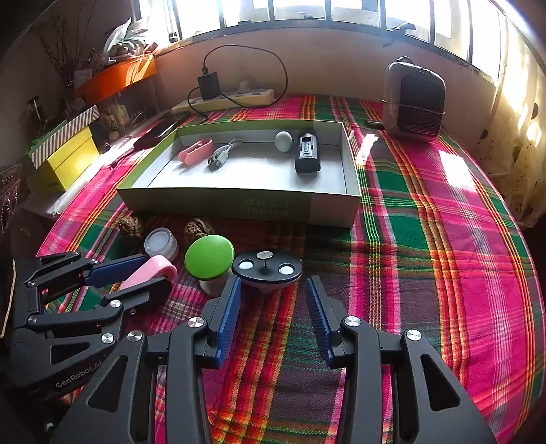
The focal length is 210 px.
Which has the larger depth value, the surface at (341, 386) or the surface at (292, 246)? The surface at (292, 246)
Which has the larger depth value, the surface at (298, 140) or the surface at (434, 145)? The surface at (434, 145)
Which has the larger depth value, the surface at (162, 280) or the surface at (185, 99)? The surface at (185, 99)
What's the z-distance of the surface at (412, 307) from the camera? 11.7 cm
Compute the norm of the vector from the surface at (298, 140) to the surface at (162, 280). 20.6 cm
